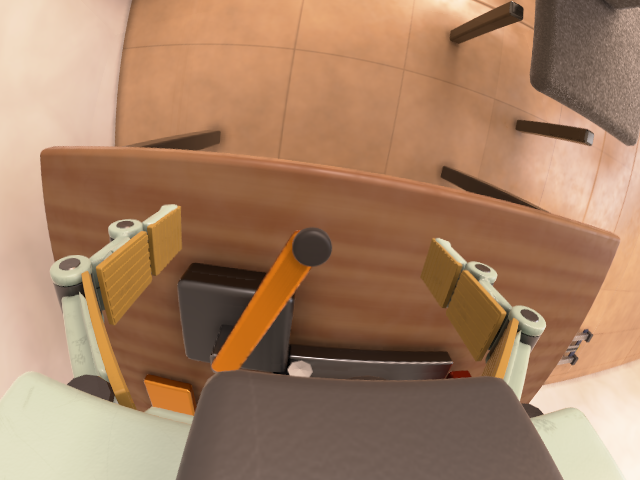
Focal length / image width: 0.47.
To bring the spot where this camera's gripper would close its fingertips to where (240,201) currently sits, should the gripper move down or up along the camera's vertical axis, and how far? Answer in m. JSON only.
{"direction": "up", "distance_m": 0.045}

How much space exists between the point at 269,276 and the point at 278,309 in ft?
0.105

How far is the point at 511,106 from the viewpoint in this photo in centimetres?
99.9

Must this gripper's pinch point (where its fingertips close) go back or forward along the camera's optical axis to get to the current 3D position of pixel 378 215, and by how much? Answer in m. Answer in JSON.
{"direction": "forward", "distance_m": 0.140}

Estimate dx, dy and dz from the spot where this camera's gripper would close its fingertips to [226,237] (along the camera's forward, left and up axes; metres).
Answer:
(0.144, 0.101, 0.005)

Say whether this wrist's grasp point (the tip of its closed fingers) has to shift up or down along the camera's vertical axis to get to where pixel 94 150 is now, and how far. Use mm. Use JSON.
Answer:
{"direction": "up", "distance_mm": 116}

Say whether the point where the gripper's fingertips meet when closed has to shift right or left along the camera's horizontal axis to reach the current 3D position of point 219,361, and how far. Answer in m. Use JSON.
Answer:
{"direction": "left", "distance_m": 0.090}

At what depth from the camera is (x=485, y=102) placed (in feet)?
3.269

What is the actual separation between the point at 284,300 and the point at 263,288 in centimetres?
2.0

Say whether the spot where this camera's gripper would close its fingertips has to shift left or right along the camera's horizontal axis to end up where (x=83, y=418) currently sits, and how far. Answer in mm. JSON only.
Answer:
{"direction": "left", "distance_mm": 26}

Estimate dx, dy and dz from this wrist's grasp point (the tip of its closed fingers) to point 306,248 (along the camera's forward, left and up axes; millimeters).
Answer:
(2, 0, -4)

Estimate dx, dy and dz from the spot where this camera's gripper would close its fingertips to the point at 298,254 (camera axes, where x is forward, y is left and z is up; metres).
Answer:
(0.004, 0.005, -0.008)

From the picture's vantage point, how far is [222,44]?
0.892 meters

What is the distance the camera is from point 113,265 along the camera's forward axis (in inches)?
4.52

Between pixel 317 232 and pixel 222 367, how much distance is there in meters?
0.179

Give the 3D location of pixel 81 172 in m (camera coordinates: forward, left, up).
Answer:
(0.305, 0.313, 0.088)

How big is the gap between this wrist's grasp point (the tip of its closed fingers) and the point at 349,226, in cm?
15.1

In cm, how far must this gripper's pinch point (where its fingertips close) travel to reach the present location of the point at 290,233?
14.7

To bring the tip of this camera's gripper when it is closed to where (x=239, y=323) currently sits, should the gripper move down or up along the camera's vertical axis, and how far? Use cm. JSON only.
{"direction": "down", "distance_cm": 7.2}

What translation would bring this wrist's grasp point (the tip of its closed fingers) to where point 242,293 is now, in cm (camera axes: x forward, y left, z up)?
(11.9, 7.6, -5.7)
